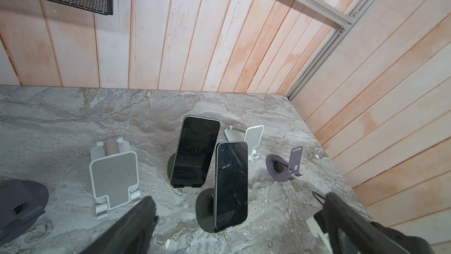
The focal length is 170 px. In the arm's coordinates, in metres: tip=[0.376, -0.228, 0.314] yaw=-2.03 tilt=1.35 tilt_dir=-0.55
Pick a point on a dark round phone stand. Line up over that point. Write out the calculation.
Dark round phone stand: pixel (204, 204)
Spot straight below the gripper: below the picture
Error right in the picture ≈ 0.051 m
Error up in the picture ≈ 0.116 m
Picture right, in the arm's axes = (cos(yaw), sin(yaw)) = (cos(-2.03), sin(-2.03)) = (-0.443, -0.896)
Picture up, in the arm's axes = (-sin(yaw), cos(yaw)) = (0.896, -0.443)
Move = error right × picture right + error up × picture up = 0.051 × (-0.443, -0.896) + 0.116 × (0.896, -0.443) = (0.081, -0.097) m
Target = tip + move = (0.376, -0.228) + (0.081, -0.097) = (0.457, -0.325) m
Length of the move = √(0.081² + (-0.097)²) = 0.126 m
Lined up already (within 0.02 m)? 0.126 ≥ 0.02, so no
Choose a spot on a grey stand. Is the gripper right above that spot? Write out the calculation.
Grey stand: pixel (288, 170)
Spot straight below the gripper: below the picture
Error right in the picture ≈ 0.260 m
Error up in the picture ≈ 0.211 m
Picture right, in the arm's axes = (cos(yaw), sin(yaw)) = (cos(-2.03), sin(-2.03)) = (-0.443, -0.896)
Picture up, in the arm's axes = (-sin(yaw), cos(yaw)) = (0.896, -0.443)
Move = error right × picture right + error up × picture up = 0.260 × (-0.443, -0.896) + 0.211 × (0.896, -0.443) = (0.074, -0.326) m
Target = tip + move = (0.376, -0.228) + (0.074, -0.326) = (0.450, -0.554) m
Length of the move = √(0.074² + (-0.326)²) = 0.334 m
Lined up (within 0.02 m)? 0.334 ≥ 0.02, so no
